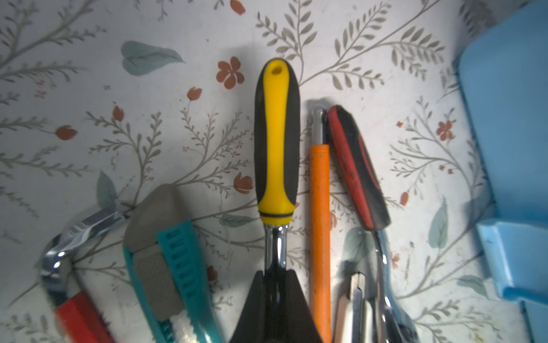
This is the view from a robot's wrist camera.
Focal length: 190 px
What's the z-distance of the surface at x=403, y=296 from the camera, in centimetres? Tell me briefly.
Roughly 12.4 cm from the viewpoint.

Tell me the distance between the surface at x=189, y=299 and the surface at x=435, y=171. Answer in centimetres. Tell me briefly.
approx 16.4 cm

Give me the direct distance from the surface at x=403, y=296 to the surface at x=443, y=36. Answer in centimetres. Tell me briefly.
Around 16.1 cm, point to point.

Which has the lower depth value, the surface at x=443, y=36 or the surface at x=189, y=299? Answer in a sentence.
The closer one is the surface at x=189, y=299.

